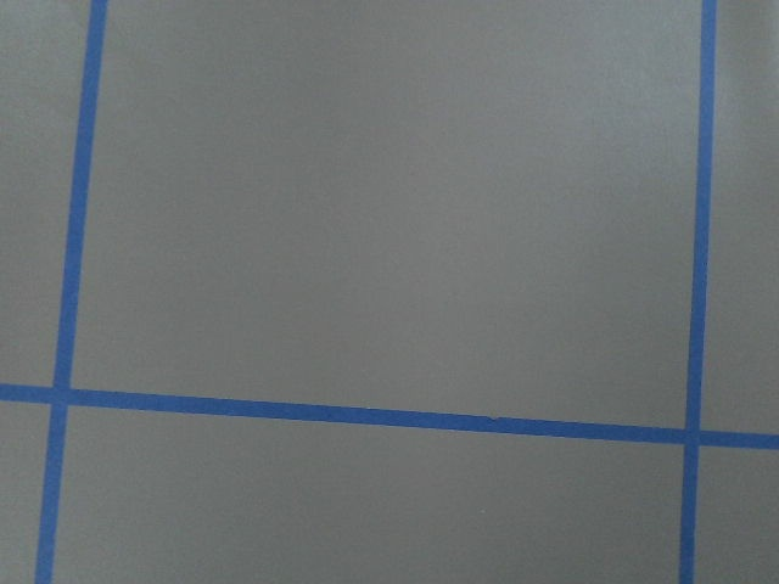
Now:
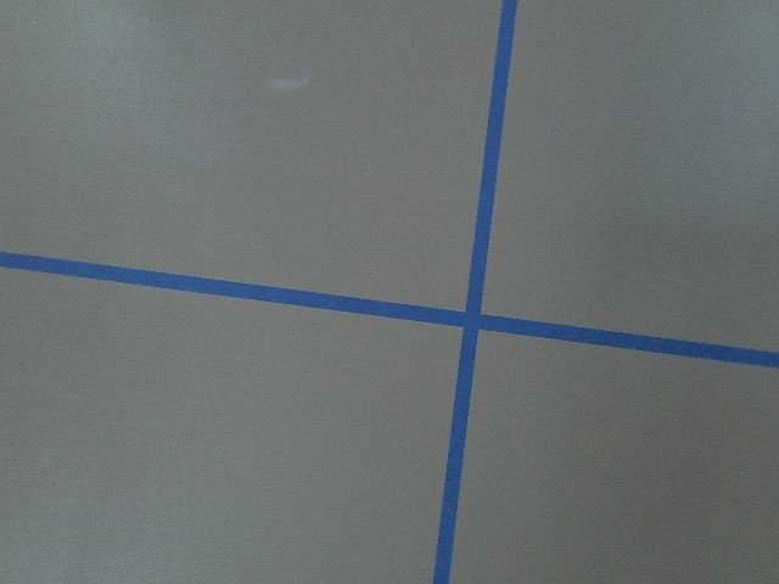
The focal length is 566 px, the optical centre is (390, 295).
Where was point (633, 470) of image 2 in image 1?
[261, 541]
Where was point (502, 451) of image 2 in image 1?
[130, 535]
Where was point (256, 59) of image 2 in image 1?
out of view
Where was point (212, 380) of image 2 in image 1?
out of view
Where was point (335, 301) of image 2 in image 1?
out of view
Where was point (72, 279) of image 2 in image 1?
out of view
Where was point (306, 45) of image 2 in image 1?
out of view
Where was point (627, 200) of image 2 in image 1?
[252, 273]
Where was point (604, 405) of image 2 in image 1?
[232, 480]
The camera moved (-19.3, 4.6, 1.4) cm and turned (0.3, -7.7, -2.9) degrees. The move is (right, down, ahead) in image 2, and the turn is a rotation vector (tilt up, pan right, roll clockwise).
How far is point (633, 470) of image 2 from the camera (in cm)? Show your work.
Same point in image 1: (261, 541)
Lens distortion: small
With the camera's turn undone = (261, 541) rotated by (-0.3, 7.7, 2.9) degrees = (327, 534)
Parallax in x = 327 − 633 = -306 px
Pixels from centre = 327 − 390 = -63 px
Depth = (focal length × move right − pixels from centre × move ahead) ÷ parallax = (566 × (-19.3) − (-63) × 1.4) ÷ (-306) = (-10923.8 − (-88.2)) ÷ (-306) = -10835.6 ÷ (-306) = 35.4 cm
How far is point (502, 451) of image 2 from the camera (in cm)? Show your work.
Same point in image 1: (130, 535)
Lens distortion: small
With the camera's turn undone = (130, 535) rotated by (-0.3, 7.7, 2.9) degrees = (206, 515)
Parallax in x = 206 − 502 = -296 px
Pixels from centre = 206 − 390 = -184 px
Depth = (focal length × move right − pixels from centre × move ahead) ÷ parallax = (566 × (-19.3) − (-184) × 1.4) ÷ (-296) = (-10923.8 − (-257.6)) ÷ (-296) = -10666.2 ÷ (-296) = 36.0 cm
